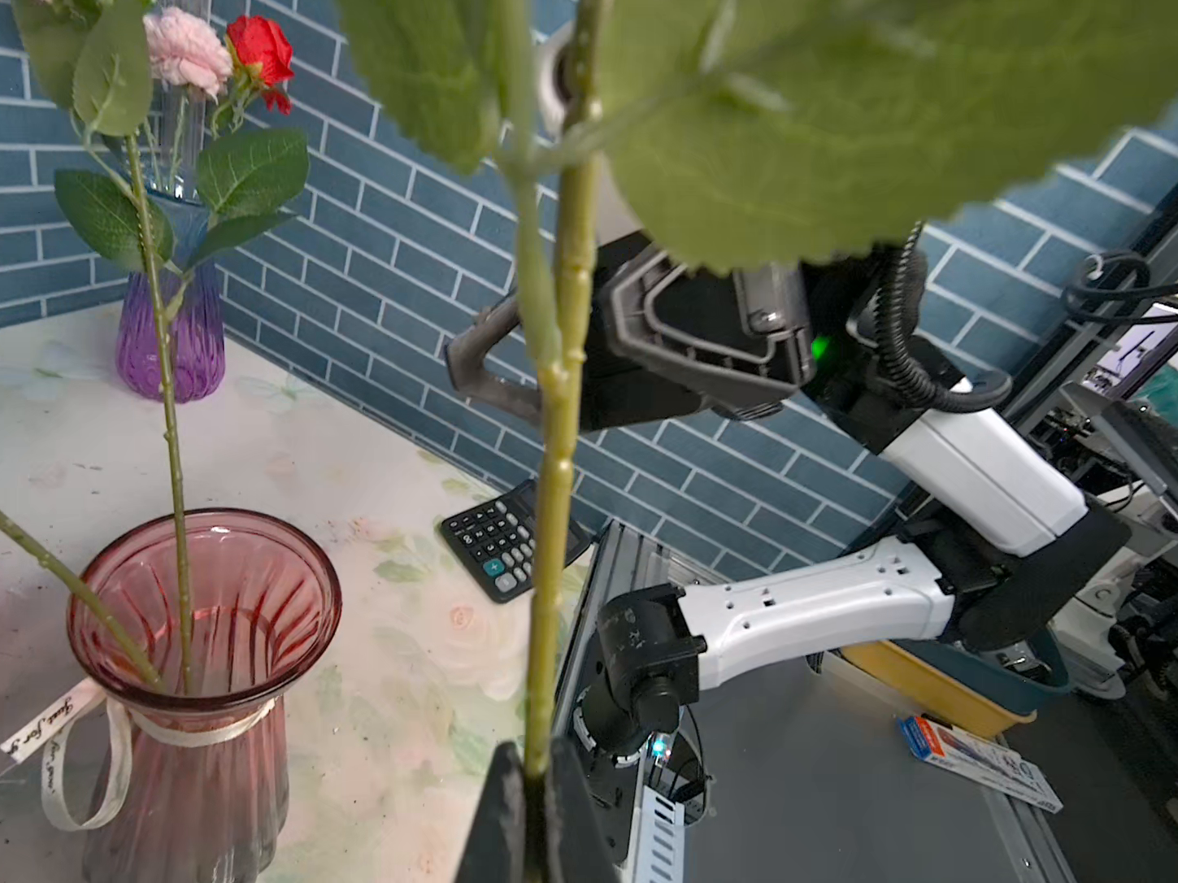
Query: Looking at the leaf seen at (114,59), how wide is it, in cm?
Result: 2.8 centimeters
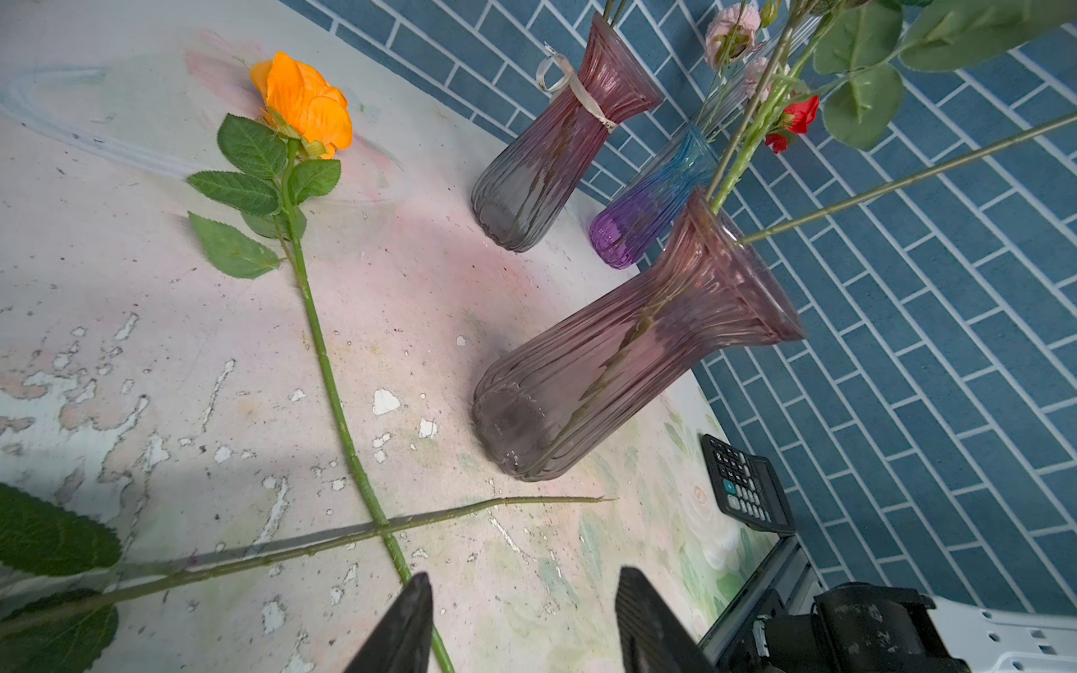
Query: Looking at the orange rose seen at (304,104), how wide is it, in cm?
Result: 5.7 centimeters
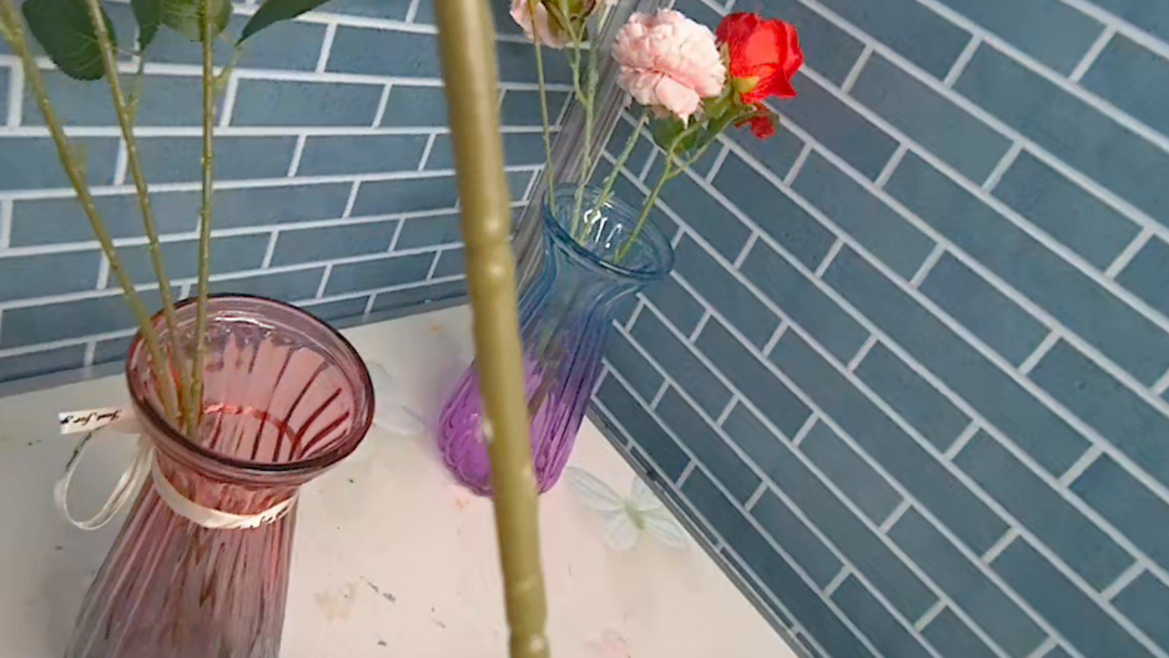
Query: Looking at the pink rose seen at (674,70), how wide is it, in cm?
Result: 7.8 centimeters
